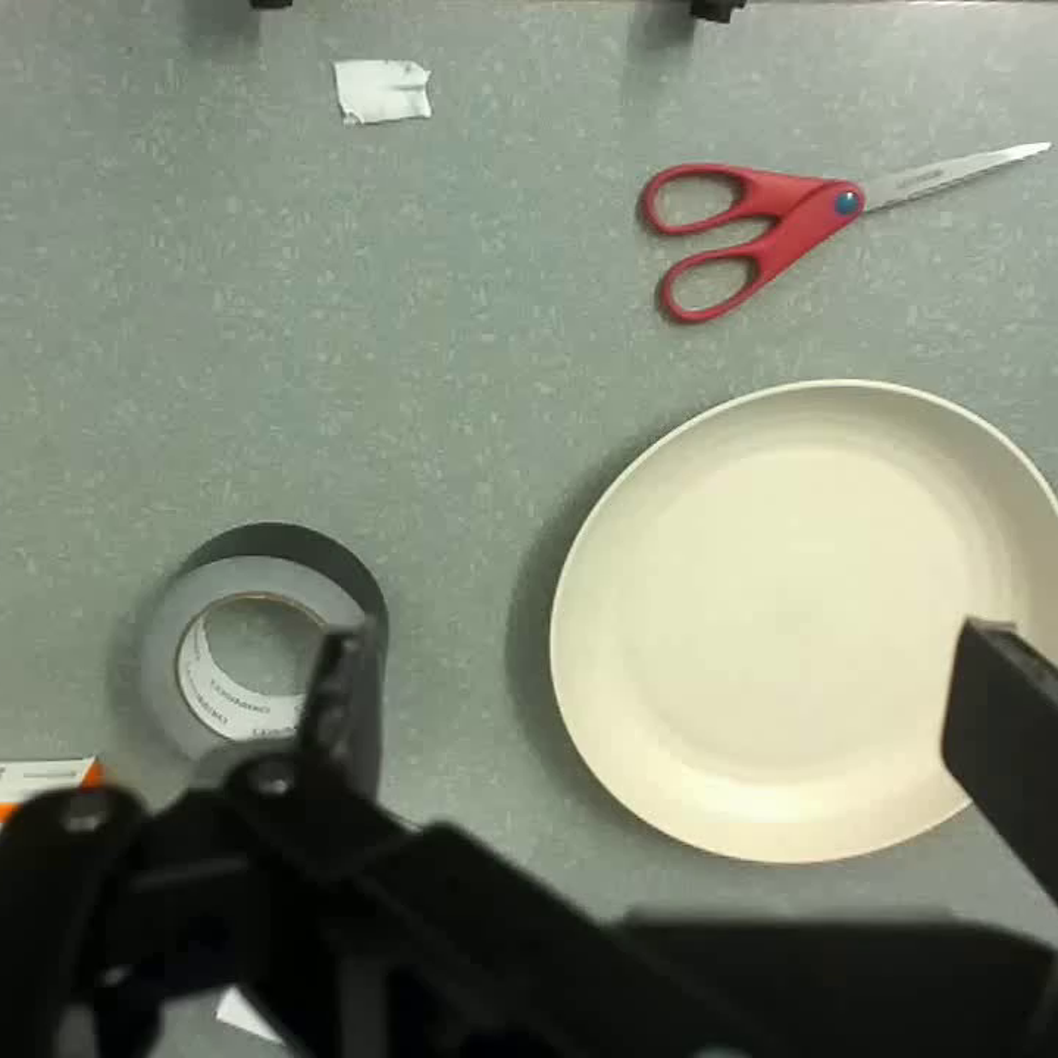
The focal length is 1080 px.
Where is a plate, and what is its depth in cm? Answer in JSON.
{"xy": [800, 587], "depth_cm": 54.6}
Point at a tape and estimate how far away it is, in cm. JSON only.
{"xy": [169, 654], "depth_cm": 50.8}
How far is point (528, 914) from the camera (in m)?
0.088
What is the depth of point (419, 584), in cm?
55.4
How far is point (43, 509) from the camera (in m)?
0.543
